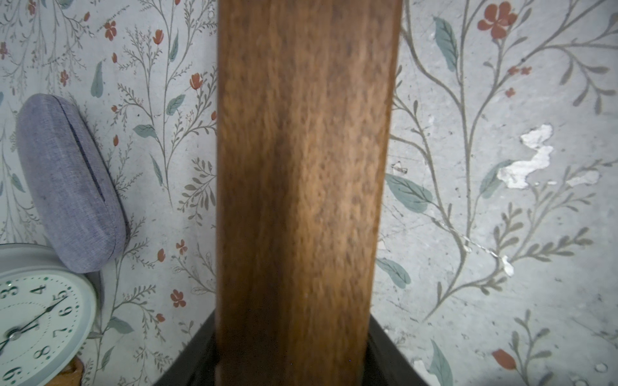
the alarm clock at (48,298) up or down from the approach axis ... down
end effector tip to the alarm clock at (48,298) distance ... 22 centimetres
